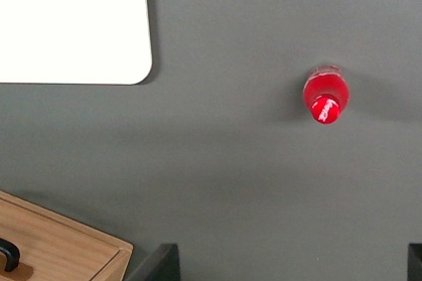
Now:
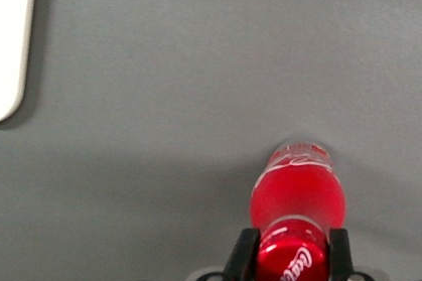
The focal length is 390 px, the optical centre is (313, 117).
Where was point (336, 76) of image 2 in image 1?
[334, 22]
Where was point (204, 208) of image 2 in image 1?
[269, 112]
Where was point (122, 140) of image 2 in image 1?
[214, 79]
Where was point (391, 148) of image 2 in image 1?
[372, 60]
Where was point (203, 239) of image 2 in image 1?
[271, 129]
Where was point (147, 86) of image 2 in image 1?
[223, 45]
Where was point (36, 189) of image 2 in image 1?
[170, 116]
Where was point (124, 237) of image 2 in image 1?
[225, 135]
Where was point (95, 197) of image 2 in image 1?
[204, 115]
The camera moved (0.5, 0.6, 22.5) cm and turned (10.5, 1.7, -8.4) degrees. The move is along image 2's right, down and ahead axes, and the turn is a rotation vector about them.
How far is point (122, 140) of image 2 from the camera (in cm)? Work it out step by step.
In image 1: (214, 79)
Lens distortion: small
Corrected for the turn = (214, 79) rotated by (-10.5, -1.7, 8.4) degrees = (203, 135)
Disparity in x = 203 - 122 = 81 px
Pixels from centre = 203 - 313 = -110 px
Depth = (focal length * move right - pixels from centre * move ahead) / disparity = (390 * 0.5 - (-110) * 22.5) / 81 = (195 - (-2475)) / 81 = 2670 / 81 = 33.0 cm
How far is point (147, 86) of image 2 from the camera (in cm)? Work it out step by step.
In image 1: (223, 45)
Lens distortion: small
Corrected for the turn = (223, 45) rotated by (-10.5, -1.7, 8.4) degrees = (219, 104)
Disparity in x = 219 - 147 = 72 px
Pixels from centre = 219 - 313 = -94 px
Depth = (focal length * move right - pixels from centre * move ahead) / disparity = (390 * 0.5 - (-94) * 22.5) / 72 = (195 - (-2115)) / 72 = 2310 / 72 = 32.1 cm
